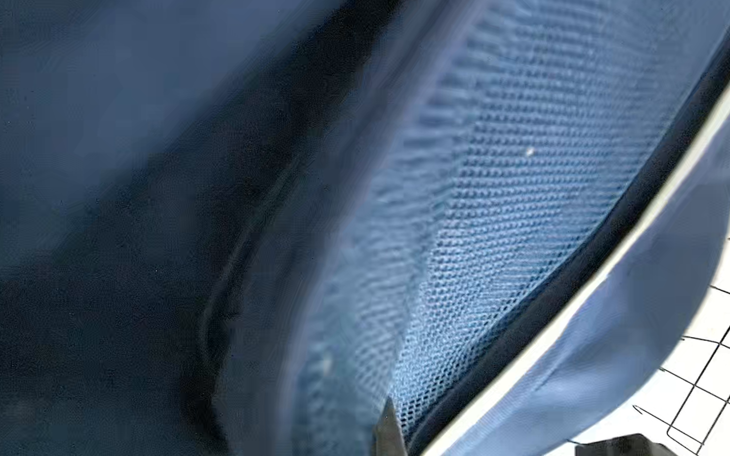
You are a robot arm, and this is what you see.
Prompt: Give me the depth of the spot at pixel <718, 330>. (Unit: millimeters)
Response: 576 millimeters

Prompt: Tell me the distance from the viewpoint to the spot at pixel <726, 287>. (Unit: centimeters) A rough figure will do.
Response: 57 centimeters

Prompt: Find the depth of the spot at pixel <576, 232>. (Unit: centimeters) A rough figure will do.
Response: 10 centimeters

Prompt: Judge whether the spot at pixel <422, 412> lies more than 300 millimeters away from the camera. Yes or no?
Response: no

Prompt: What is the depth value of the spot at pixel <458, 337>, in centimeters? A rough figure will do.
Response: 11 centimeters

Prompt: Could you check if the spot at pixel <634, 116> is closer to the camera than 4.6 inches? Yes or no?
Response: yes

